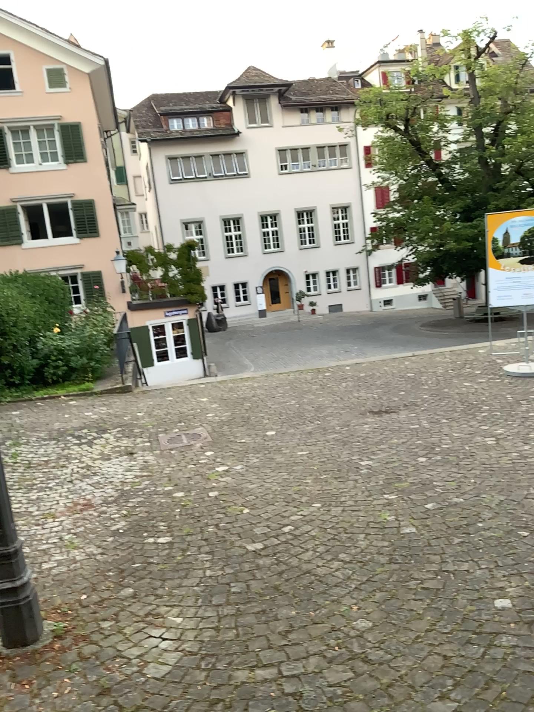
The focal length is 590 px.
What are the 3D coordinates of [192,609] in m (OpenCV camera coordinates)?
(-0.39, 1.31, 3.05)

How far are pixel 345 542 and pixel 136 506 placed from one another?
1854 mm

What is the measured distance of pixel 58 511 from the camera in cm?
478

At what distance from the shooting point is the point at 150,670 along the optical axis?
257 centimetres

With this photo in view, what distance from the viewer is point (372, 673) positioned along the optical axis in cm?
242

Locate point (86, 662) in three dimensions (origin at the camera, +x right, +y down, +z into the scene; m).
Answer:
(-0.82, 1.39, 2.68)

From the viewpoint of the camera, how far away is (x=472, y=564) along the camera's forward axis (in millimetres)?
3174

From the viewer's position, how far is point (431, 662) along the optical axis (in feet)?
7.99

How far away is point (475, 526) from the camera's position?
364cm

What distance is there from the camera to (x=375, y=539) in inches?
143

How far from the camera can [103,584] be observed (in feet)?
11.3

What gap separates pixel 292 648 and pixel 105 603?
1.12m

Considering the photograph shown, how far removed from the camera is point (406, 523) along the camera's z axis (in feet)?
12.5

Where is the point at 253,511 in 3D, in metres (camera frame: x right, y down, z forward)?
(-0.11, 1.15, 4.32)

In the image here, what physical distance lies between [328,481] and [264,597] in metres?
1.80
